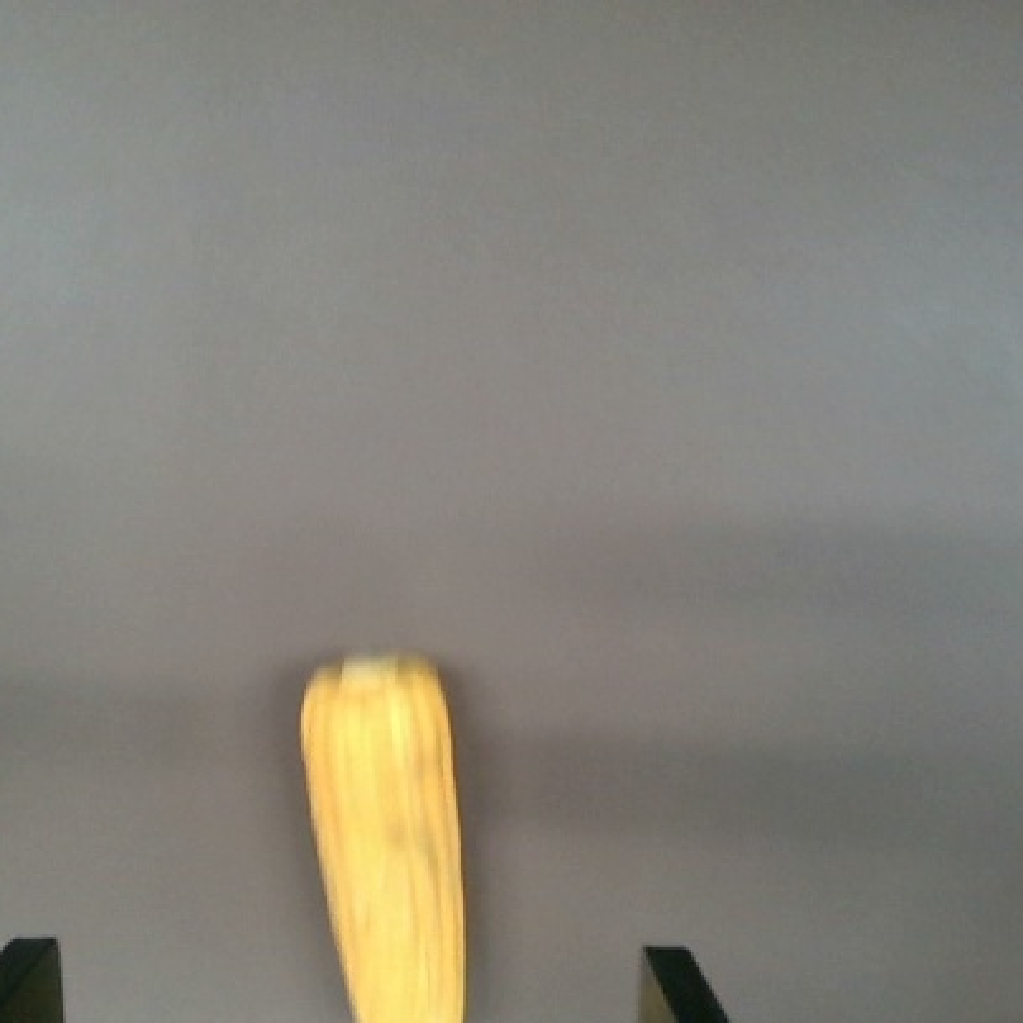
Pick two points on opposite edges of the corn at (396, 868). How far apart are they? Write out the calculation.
Real size ≈ 5.0 cm
Edges: (322, 878), (462, 861)
Size in the image = √((462 - 322)² + (878 - 861)²) = 141 px
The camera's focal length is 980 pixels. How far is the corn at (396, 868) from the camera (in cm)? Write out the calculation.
Depth = focal length · real size / size in the image = 980 · 5.0 / 141 = 34.8 cm
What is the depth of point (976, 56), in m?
0.306
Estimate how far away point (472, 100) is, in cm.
31.2
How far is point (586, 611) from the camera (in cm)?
35.4
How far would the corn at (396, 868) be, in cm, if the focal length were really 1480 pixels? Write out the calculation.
Depth = focal length · real size / size in the image = 1480 · 5.0 / 141 = 52.5 cm
